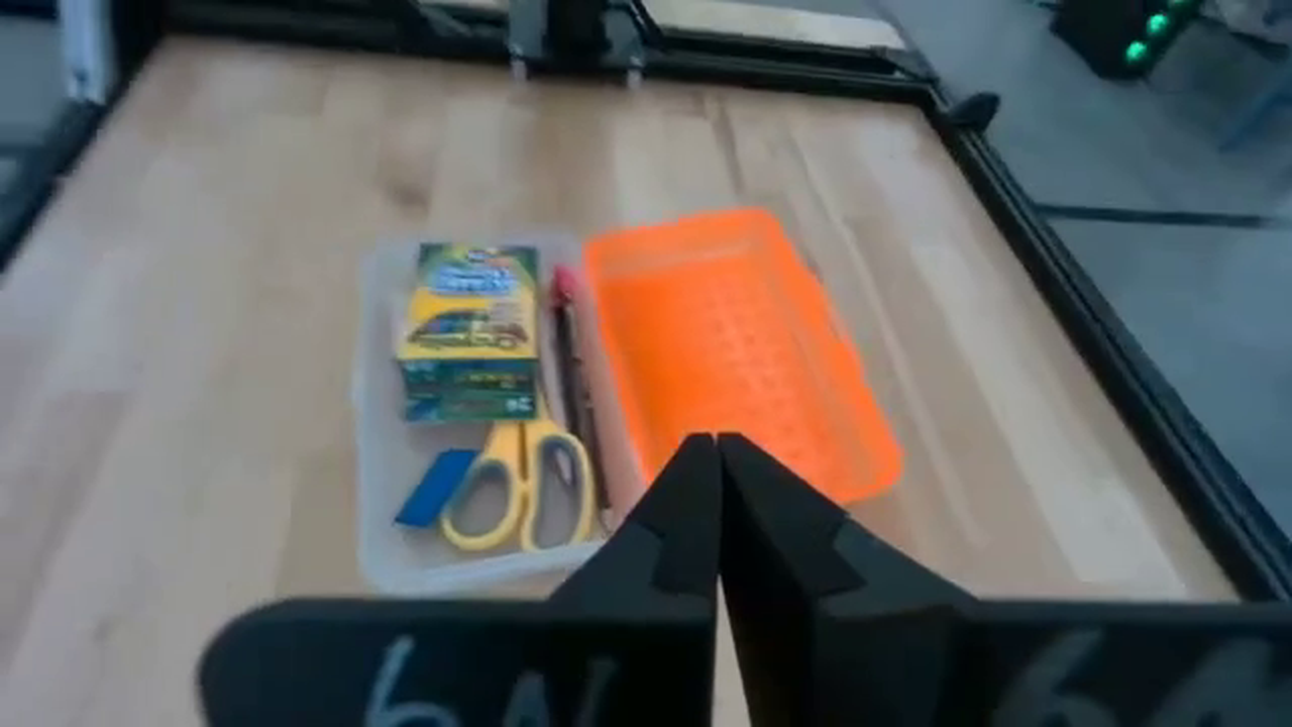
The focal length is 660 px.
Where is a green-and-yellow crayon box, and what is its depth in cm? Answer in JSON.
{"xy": [469, 334], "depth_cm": 35.2}
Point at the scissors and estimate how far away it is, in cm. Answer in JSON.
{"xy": [527, 445], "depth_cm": 34.9}
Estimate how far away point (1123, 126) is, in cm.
292.4
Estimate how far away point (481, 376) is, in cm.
35.0
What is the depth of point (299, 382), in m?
0.370
